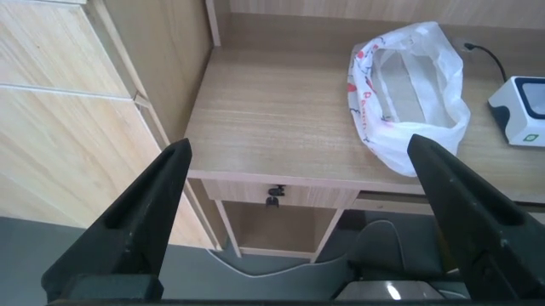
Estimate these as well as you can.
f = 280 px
Operator: Give me the range from the camera to the bag @ 409,85. Tell me briefly.
Robot: Looks like 0.570 metres.
Operator: Give me the range from the camera to the spot at 484,89. Tell me briefly.
Robot: Looks like 0.578 metres.
Operator: Give me the range from the camera to the spot at 113,255. Tell me briefly.
Robot: Looks like 0.072 metres.
